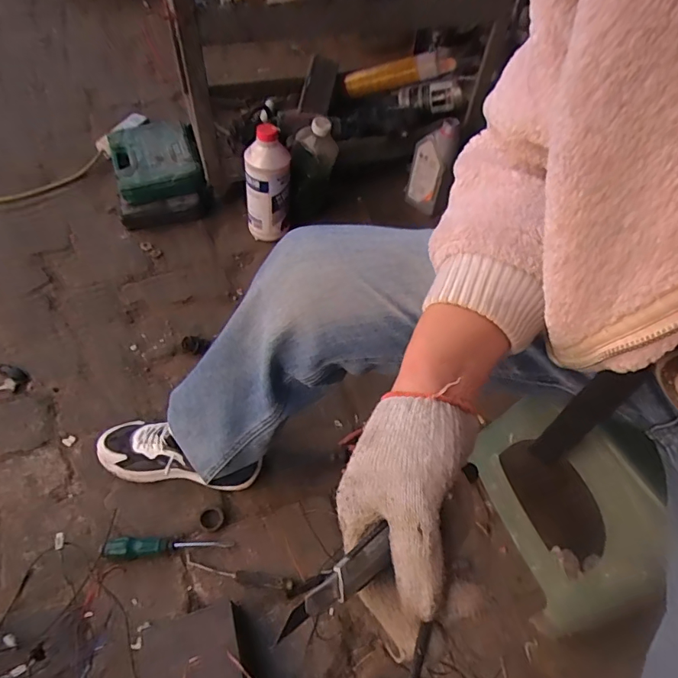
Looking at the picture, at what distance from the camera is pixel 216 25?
76.0 cm

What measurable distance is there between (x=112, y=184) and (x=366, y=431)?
3.410 feet

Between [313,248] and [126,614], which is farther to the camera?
[126,614]

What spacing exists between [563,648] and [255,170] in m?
0.94

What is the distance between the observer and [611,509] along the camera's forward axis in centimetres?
50.1

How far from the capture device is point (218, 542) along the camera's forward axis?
27.43 inches

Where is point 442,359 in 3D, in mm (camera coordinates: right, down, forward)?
(63, 12, 280)

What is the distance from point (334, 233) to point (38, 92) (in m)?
1.06

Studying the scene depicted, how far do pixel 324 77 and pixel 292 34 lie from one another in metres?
0.41

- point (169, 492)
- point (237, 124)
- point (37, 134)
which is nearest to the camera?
point (169, 492)

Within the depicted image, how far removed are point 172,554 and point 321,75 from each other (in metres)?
1.19

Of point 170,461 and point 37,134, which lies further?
point 37,134

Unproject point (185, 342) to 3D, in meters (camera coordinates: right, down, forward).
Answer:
(-0.286, 0.006, 0.866)

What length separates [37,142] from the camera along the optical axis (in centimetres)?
107.2

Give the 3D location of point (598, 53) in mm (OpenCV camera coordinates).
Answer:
(102, -112, 182)

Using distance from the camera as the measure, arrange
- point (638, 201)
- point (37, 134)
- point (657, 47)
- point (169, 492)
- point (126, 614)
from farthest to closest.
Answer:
point (37, 134) → point (169, 492) → point (126, 614) → point (638, 201) → point (657, 47)

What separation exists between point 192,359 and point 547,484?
65.6 centimetres

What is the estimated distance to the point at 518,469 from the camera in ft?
2.48

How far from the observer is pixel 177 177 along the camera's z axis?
3.246 feet

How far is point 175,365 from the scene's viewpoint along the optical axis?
862 mm

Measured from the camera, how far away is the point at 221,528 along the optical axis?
71.1cm

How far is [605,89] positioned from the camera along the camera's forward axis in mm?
187

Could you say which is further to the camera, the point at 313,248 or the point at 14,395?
the point at 14,395
